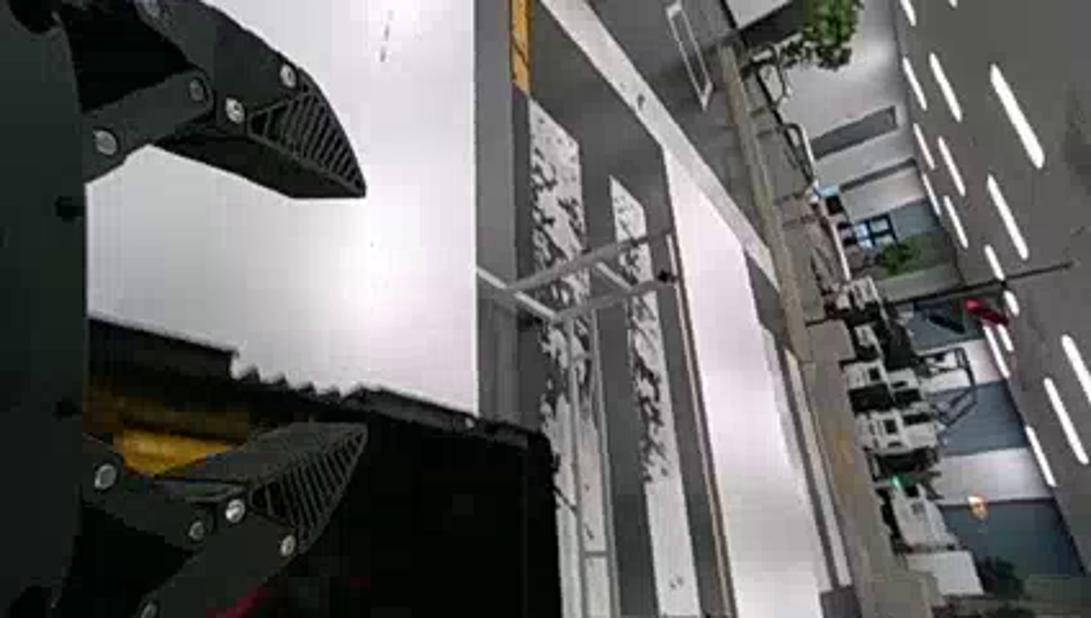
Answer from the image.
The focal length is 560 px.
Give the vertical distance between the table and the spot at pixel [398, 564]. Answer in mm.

It's 27 mm up.

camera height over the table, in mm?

It's 362 mm up.

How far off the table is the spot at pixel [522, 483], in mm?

It's 132 mm up.

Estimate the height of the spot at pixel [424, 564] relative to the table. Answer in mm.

Its height is 49 mm.

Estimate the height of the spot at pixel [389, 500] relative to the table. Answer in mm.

It's 25 mm up.

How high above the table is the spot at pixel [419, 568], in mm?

Its height is 45 mm.

